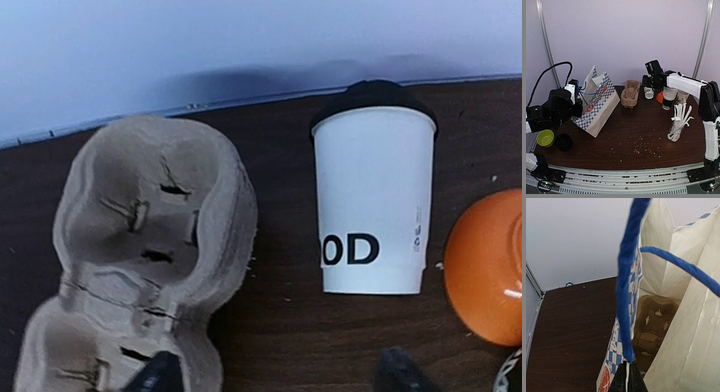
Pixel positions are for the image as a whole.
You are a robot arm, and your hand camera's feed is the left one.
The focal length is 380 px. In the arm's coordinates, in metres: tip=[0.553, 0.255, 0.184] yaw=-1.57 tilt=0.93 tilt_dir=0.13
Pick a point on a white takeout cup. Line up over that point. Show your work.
White takeout cup: pixel (374, 199)
Where the gripper would land: (321, 365)
Offset right in the image ≈ 0.039 m
Offset up in the image ≈ 0.085 m
Image right, in the arm's axes = (cos(yaw), sin(yaw)) = (cos(-1.57), sin(-1.57)) = (0.001, -1.000)
Image up, in the arm's axes = (-sin(yaw), cos(yaw)) = (1.000, 0.001)
Move = offset right × image right + offset up × image up = 0.039 × (0.001, -1.000) + 0.085 × (1.000, 0.001) = (0.085, -0.039) m
Goal = tip + move = (0.553, 0.255) + (0.085, -0.039) = (0.638, 0.216) m
Length of the move = √(0.085² + (-0.039)²) = 0.094 m
Lined up before moving (within 0.02 m)? 0.094 ≥ 0.02, so no
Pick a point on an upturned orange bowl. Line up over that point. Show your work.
Upturned orange bowl: pixel (518, 261)
Where the gripper would land: (321, 365)
Offset right in the image ≈ 0.126 m
Offset up in the image ≈ 0.045 m
Image right, in the arm's axes = (cos(yaw), sin(yaw)) = (cos(-1.57), sin(-1.57)) = (0.001, -1.000)
Image up, in the arm's axes = (-sin(yaw), cos(yaw)) = (1.000, 0.001)
Move = offset right × image right + offset up × image up = 0.126 × (0.001, -1.000) + 0.045 × (1.000, 0.001) = (0.045, -0.126) m
Goal = tip + move = (0.553, 0.255) + (0.045, -0.126) = (0.598, 0.129) m
Length of the move = √(0.045² + (-0.126)²) = 0.134 m
Lined up before moving (within 0.02 m)? 0.134 ≥ 0.02, so no
